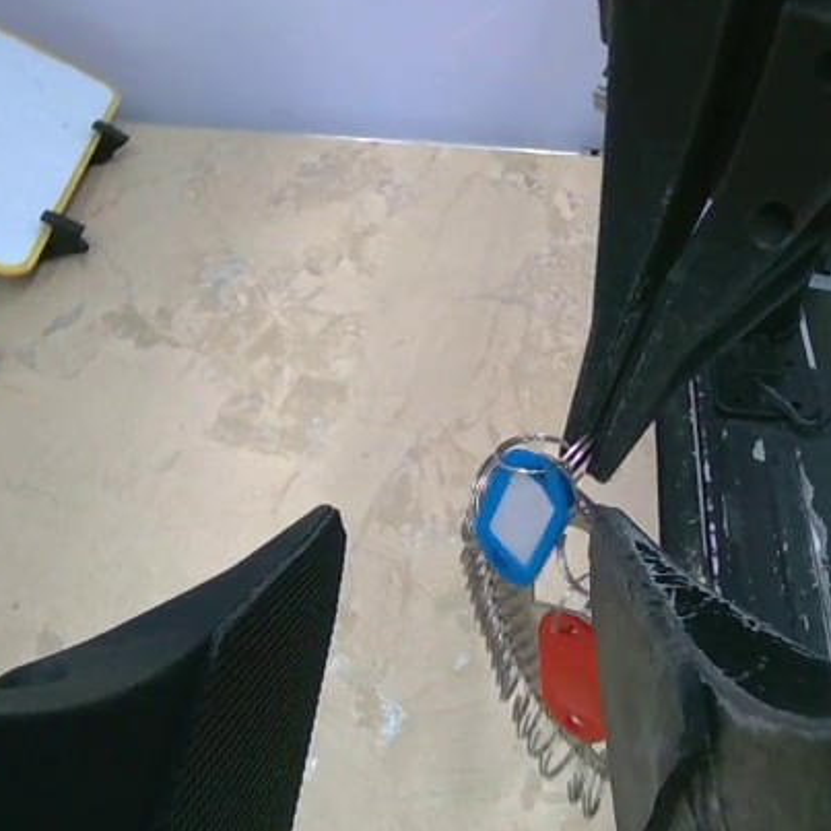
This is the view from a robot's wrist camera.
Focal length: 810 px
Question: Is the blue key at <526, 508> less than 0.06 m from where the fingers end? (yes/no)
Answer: Yes

